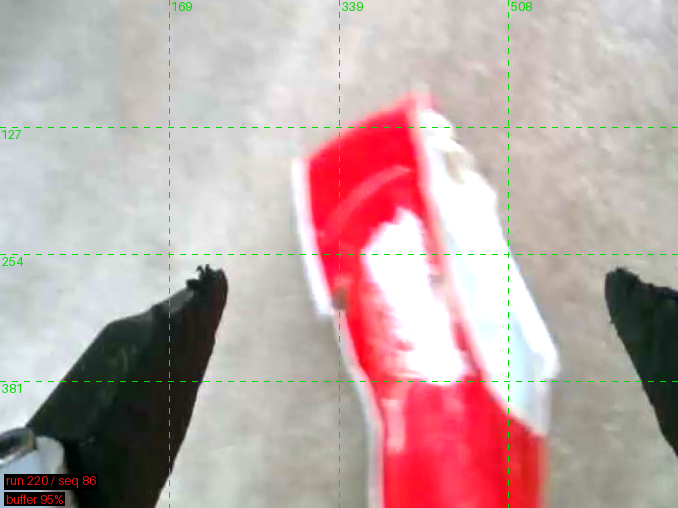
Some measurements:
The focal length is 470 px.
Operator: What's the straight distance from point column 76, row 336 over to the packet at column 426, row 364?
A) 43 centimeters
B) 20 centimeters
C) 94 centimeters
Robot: B
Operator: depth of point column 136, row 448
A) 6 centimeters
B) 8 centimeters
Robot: B
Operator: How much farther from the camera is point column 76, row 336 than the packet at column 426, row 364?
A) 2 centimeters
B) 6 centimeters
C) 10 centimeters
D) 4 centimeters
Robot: C
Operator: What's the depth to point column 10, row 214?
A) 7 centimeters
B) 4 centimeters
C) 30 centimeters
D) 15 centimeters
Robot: C
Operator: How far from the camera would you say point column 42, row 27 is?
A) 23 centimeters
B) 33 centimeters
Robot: B
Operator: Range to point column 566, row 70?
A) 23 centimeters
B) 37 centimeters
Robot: A
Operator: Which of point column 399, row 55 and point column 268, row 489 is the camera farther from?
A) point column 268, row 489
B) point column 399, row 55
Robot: B
